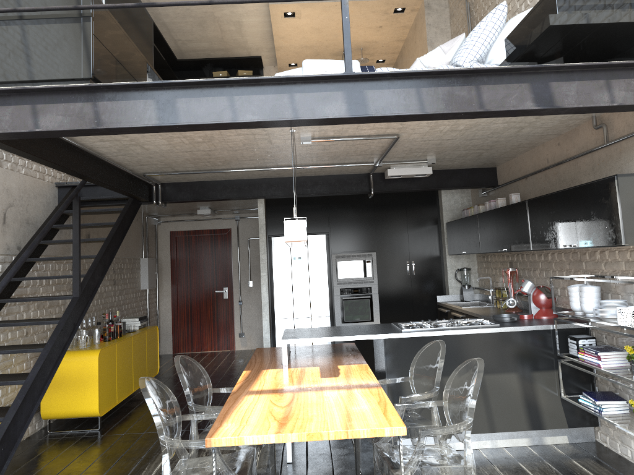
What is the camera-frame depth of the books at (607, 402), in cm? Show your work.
Opposite edges: (579, 401), (627, 401)
Physical span parallel to the image plane ≈ 33.4 cm
Apparent span = 627 - 579 = 48 px
Focal length ≈ 550 px
Distance = focal length · physical span / apparent span = 550 · 33.4 / 48 = 382.7 cm
